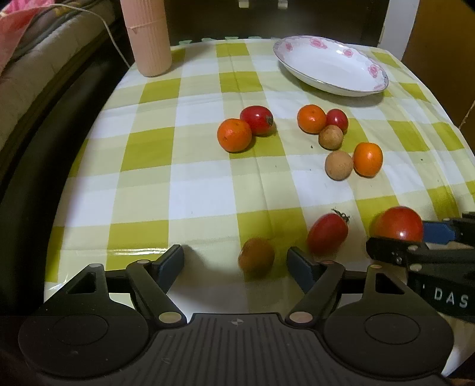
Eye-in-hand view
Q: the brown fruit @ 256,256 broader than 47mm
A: No.
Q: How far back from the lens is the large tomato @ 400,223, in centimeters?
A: 12.8cm.
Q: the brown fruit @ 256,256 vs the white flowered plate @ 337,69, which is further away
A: The white flowered plate.
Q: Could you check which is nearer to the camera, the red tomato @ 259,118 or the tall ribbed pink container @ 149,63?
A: The red tomato.
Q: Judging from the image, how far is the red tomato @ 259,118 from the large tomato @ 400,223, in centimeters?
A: 15.2cm.
